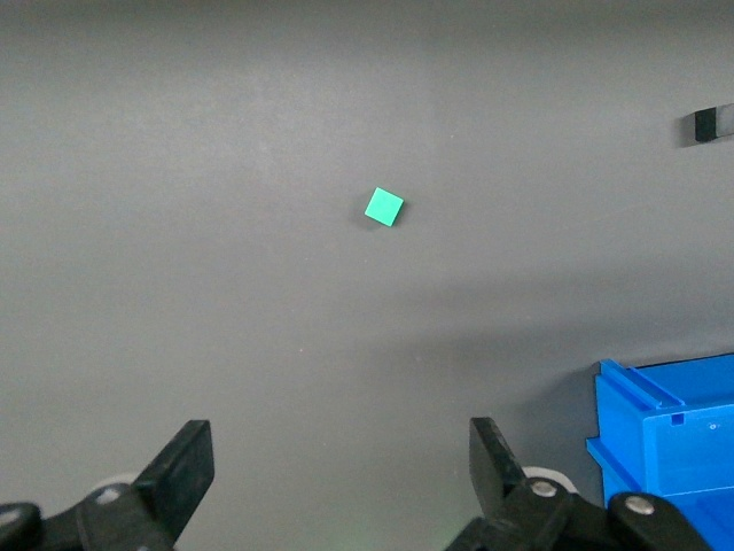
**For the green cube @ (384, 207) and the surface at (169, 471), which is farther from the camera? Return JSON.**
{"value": "green cube @ (384, 207)"}

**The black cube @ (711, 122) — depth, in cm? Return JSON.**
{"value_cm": 51.3}

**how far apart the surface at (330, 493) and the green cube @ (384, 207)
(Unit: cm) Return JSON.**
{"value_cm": 42.6}

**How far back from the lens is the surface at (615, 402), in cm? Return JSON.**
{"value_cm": 53.9}

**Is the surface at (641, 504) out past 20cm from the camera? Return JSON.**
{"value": false}

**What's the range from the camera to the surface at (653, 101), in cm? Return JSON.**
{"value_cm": 53.5}

